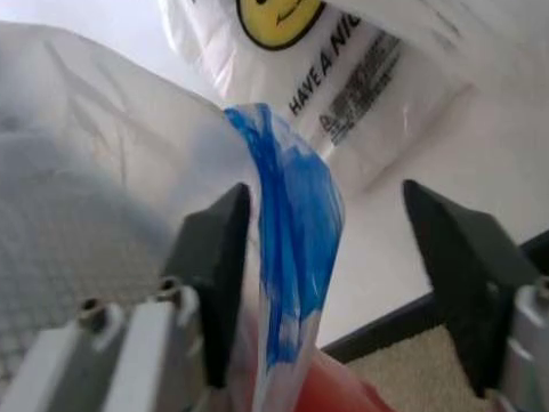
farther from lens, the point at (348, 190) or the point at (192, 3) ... the point at (348, 190)
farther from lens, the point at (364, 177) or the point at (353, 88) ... the point at (364, 177)
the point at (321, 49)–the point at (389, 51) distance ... 67 mm
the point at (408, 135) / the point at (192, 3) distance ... 263 mm
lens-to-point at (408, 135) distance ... 399 mm
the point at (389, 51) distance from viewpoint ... 351 mm
